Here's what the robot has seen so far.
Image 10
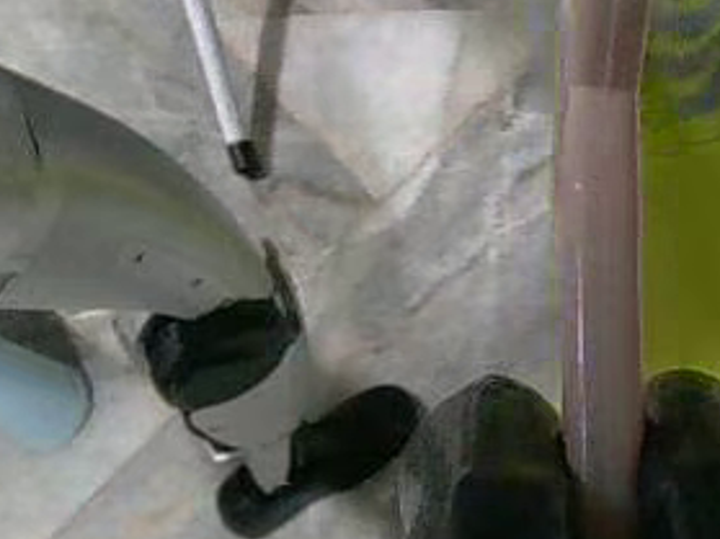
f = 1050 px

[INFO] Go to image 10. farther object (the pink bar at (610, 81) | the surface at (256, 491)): surface at (256, 491)
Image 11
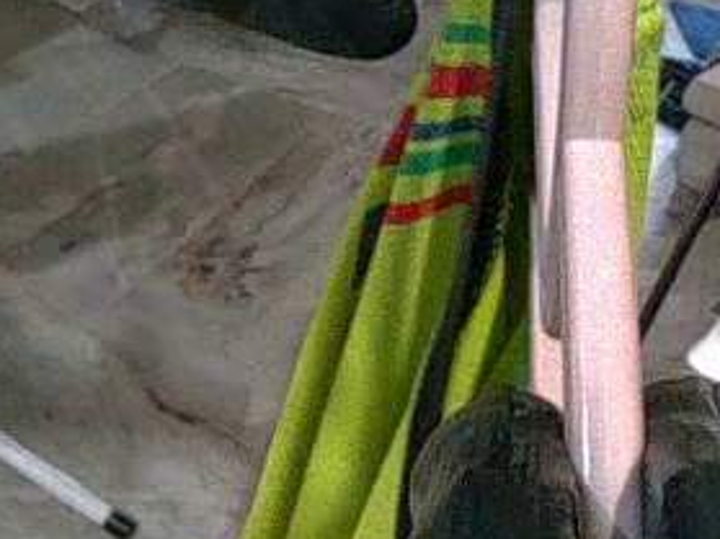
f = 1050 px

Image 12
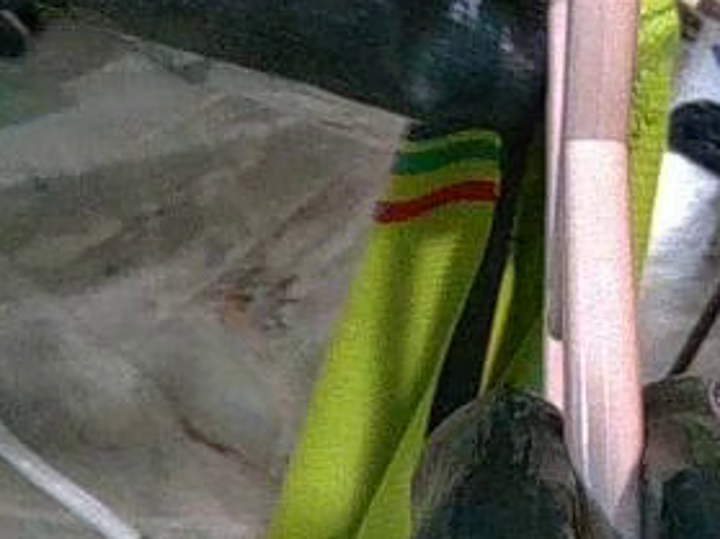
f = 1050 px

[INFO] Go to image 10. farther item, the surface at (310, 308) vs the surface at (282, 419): surface at (310, 308)
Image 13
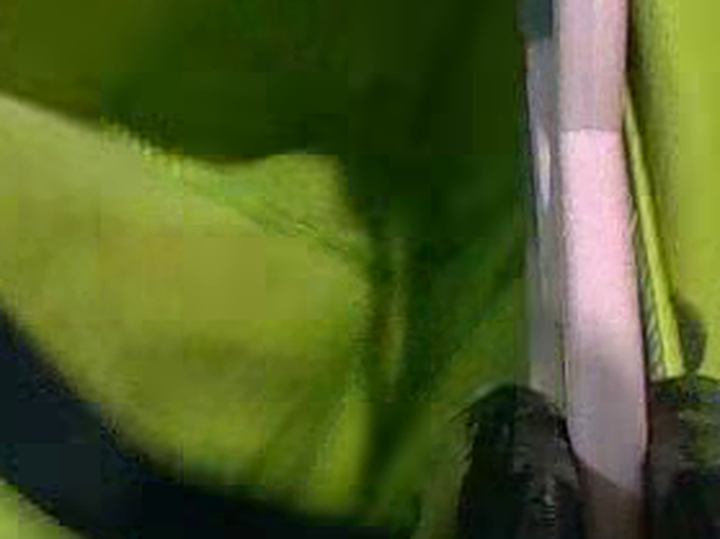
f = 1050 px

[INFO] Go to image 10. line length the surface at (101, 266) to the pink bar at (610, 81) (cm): 42
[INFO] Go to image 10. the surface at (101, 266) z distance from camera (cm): 49
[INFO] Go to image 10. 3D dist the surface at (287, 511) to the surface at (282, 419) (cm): 22
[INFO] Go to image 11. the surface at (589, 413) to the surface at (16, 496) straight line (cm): 115
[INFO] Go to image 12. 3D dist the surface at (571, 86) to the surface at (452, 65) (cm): 7
